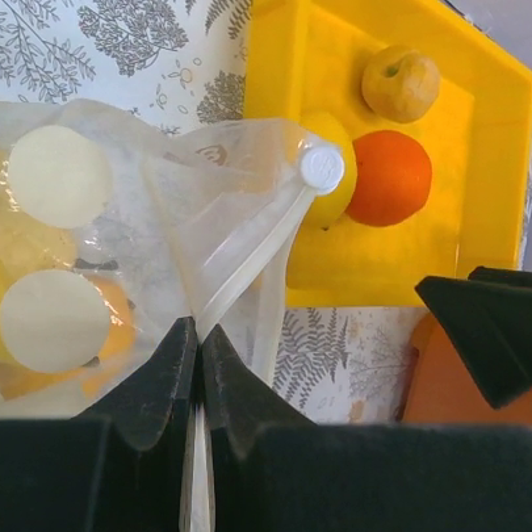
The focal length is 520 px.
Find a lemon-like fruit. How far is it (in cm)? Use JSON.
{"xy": [399, 87], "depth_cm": 41.2}
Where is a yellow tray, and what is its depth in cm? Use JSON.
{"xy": [329, 8], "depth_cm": 40.7}
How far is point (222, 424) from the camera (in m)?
0.074
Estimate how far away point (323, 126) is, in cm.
34.1
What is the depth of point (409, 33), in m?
0.443
